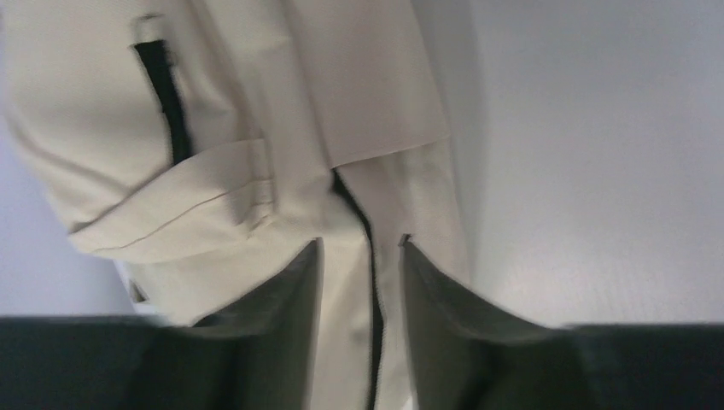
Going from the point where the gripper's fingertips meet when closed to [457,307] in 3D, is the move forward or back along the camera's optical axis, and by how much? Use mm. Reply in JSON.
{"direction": "back", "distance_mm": 68}

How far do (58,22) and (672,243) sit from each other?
321mm

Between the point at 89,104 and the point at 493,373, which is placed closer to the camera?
the point at 493,373

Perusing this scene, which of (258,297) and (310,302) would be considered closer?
(258,297)

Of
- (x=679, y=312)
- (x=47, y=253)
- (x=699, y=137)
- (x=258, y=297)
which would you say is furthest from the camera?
(x=47, y=253)

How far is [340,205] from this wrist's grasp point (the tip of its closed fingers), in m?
0.05

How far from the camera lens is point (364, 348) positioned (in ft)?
0.68

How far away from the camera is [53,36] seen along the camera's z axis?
187 millimetres

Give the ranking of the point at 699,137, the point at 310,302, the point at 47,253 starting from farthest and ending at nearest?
1. the point at 47,253
2. the point at 699,137
3. the point at 310,302

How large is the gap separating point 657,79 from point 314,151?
0.511 ft

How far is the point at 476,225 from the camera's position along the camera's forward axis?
0.748 feet

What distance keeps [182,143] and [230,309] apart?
0.14m

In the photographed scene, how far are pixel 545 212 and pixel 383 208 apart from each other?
8.9 centimetres

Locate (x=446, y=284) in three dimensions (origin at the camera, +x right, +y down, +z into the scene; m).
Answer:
(0.022, 0.021, 0.099)

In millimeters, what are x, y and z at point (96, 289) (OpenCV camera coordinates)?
(-531, 168, 721)

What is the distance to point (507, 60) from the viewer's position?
188 millimetres

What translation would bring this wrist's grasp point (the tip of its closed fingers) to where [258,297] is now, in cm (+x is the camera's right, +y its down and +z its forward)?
(-2.4, 0.5, -6.1)

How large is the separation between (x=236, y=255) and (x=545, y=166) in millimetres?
176

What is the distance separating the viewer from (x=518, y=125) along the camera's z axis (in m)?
0.19

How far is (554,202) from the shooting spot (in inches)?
7.73

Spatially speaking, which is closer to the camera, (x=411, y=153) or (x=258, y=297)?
(x=258, y=297)

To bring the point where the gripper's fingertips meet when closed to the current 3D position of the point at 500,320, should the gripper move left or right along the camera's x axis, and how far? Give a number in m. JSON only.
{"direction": "right", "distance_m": 0.029}

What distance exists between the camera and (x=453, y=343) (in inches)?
2.51

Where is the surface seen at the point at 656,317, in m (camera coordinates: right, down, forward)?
(0.148, 0.057, 0.185)

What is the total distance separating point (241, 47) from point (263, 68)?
0.57 inches

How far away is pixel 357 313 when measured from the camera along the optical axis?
0.20 meters

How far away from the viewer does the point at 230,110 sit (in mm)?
188
